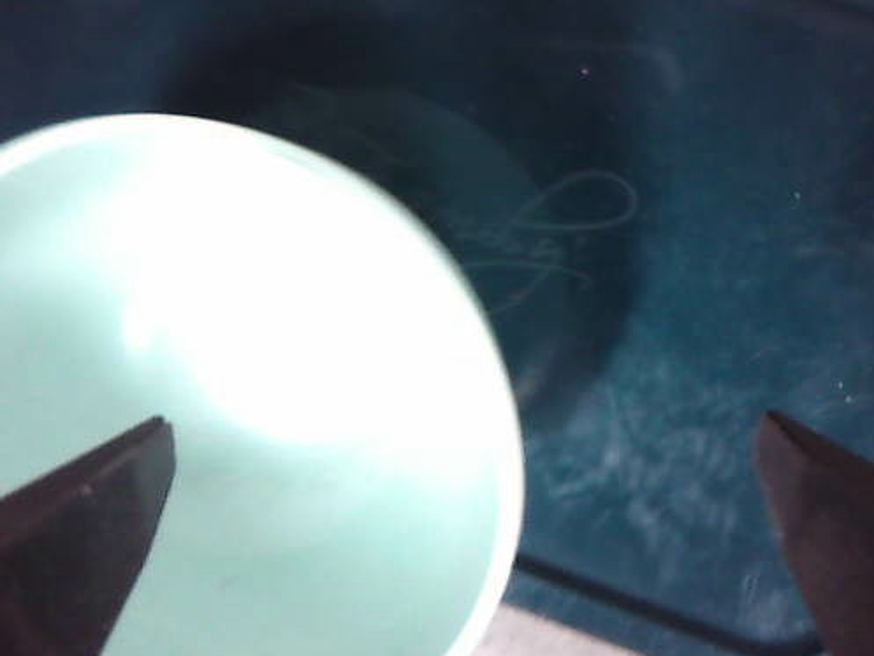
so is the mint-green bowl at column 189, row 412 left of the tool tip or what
Yes.
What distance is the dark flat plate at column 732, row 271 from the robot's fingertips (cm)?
Approx. 7.9 cm.
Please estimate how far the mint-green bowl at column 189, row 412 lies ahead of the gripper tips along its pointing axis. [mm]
Approx. 63 mm.
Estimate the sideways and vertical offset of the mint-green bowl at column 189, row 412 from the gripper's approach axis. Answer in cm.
6.8 cm left, 3.6 cm down.
